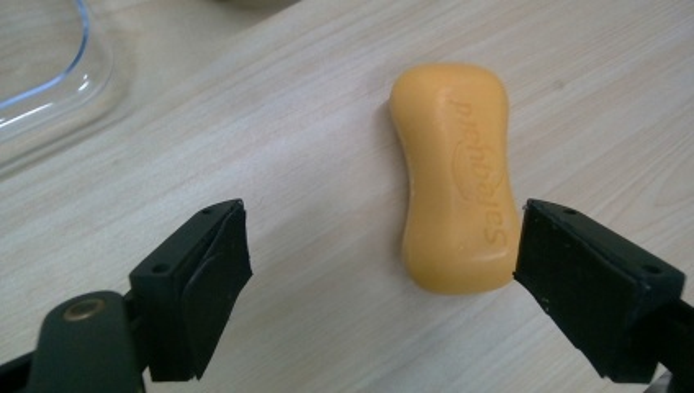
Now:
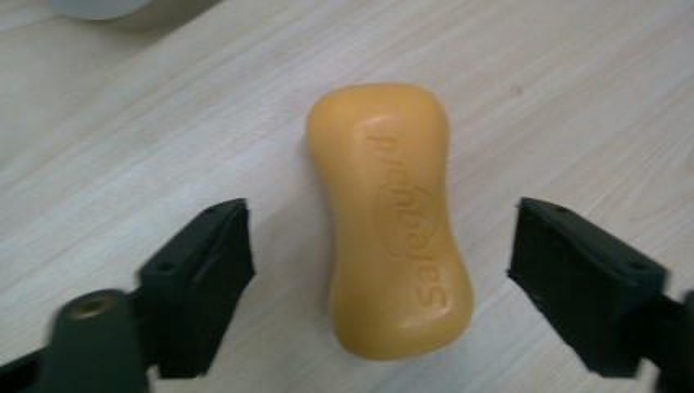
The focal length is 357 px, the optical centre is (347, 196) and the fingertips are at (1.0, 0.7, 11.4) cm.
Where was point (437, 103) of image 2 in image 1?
[501, 83]
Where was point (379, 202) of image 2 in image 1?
[456, 155]
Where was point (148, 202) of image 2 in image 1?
[250, 149]
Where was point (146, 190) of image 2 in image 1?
[250, 139]
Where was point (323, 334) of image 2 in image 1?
[389, 278]
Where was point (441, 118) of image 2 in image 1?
[505, 94]
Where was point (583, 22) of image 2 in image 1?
[617, 31]
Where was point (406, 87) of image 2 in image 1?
[476, 67]
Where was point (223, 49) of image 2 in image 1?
[319, 29]
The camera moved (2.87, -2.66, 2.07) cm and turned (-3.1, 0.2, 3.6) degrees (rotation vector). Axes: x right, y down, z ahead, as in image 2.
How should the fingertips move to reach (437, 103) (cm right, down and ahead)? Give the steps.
In image 1: (501, 83)
Lens distortion: small
Corrected for the turn = (501, 83) rotated by (3.1, -0.2, -3.6) degrees = (494, 52)
Parallax in x = 494 - 437 = 57 px
Pixels from centre = 494 - 347 = 147 px
Depth = (focal length * move right - pixels from centre * move ahead) / parallax = (357 * 2.87 - 147 * 2.07) / 57 = (1024.59 - 304.29) / 57 = 720.3 / 57 = 12.6 cm
Right of the camera = (x - centre x) * depth / focal length = (437 - 347) * 12.6 / 357 = 3.2 cm
Down from the camera = (y - centre y) * depth / focal length = (103 - 196) * 12.6 / 357 = -3.3 cm
From the fingertips = (right, down, depth) - fingertips = (3.2, -3.3, 12.6) - (1.0, 0.7, 11.4) = (2.2, -4.0, 1.2) cm
Would closing now pinch that exact spot? no
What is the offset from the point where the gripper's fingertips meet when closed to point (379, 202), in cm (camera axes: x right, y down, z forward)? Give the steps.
In image 1: (456, 155)
Lens distortion: small
Corrected for the turn = (456, 155) rotated by (3.1, -0.2, -3.6) degrees = (452, 129)
Parallax in x = 452 - 379 = 73 px
Pixels from centre = 452 - 347 = 105 px
Depth = (focal length * move right - pixels from centre * move ahead) / parallax = (357 * 2.87 - 105 * 2.07) / 73 = (1024.59 - 217.35) / 73 = 807.24 / 73 = 11.1 cm
Right of the camera = (x - centre x) * depth / focal length = (379 - 347) * 11.1 / 357 = 1.0 cm
Down from the camera = (y - centre y) * depth / focal length = (202 - 196) * 11.1 / 357 = 0.2 cm
From the fingertips = (right, down, depth) - fingertips = (1.0, 0.2, 11.1) - (1.0, 0.7, 11.4) = (0.0, -0.5, -0.3) cm
Would closing now pinch that exact spot? yes
